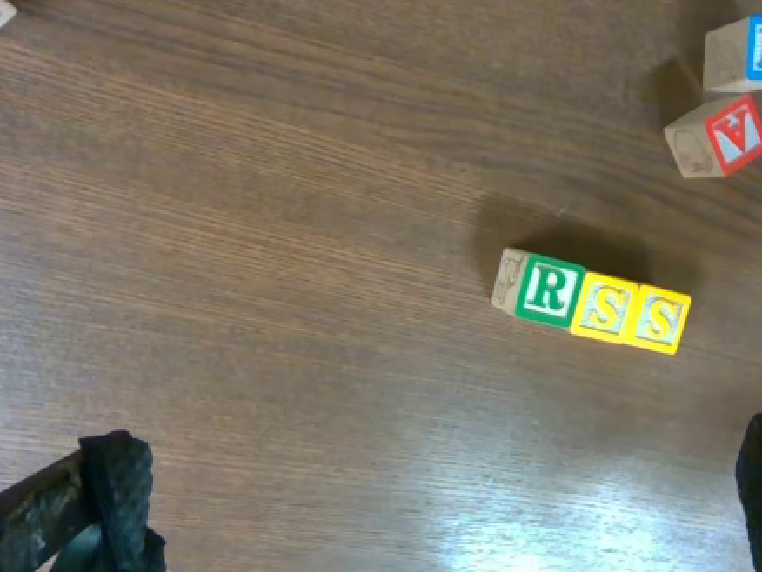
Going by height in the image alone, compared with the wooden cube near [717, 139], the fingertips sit lower.
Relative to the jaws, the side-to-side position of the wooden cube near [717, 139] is 5.6 in right.
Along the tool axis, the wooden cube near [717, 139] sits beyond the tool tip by 7.9 in.
